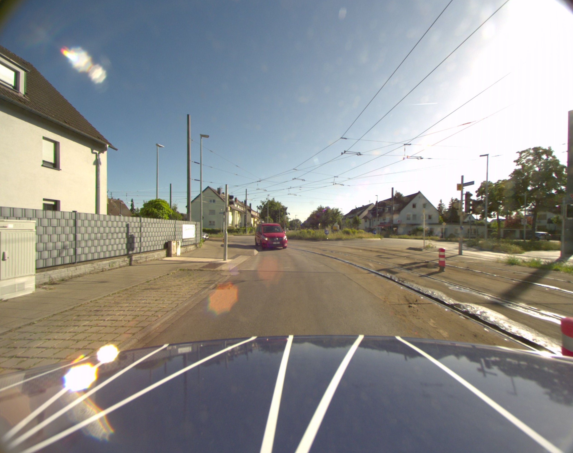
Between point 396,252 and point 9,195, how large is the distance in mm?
19676

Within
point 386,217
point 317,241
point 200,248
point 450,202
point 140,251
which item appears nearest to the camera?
point 140,251

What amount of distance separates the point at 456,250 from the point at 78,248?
2079 centimetres

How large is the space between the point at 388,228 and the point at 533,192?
2489cm

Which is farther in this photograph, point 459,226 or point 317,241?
point 459,226

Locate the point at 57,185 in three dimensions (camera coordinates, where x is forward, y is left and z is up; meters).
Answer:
(10.82, 11.52, 2.03)

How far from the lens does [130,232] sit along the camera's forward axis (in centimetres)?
803

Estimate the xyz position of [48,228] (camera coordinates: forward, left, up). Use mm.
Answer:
(5369, 5964, -48)

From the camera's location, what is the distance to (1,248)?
415 cm

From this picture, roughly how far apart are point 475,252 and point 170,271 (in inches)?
734

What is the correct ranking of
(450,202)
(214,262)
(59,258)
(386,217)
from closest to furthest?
1. (59,258)
2. (214,262)
3. (386,217)
4. (450,202)

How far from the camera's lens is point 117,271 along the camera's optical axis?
7.33 m

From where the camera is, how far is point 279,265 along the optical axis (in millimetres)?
9472

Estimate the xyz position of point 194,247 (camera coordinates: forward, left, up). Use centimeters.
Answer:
(1312, 571, -135)

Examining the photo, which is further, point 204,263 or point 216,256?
point 216,256

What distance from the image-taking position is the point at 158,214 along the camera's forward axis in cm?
1475

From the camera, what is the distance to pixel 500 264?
352 inches

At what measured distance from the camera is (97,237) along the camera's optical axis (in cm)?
671

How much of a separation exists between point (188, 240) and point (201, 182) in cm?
560

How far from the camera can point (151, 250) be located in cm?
923

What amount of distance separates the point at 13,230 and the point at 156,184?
606 inches

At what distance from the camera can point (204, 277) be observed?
23.9ft

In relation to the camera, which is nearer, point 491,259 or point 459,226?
point 491,259
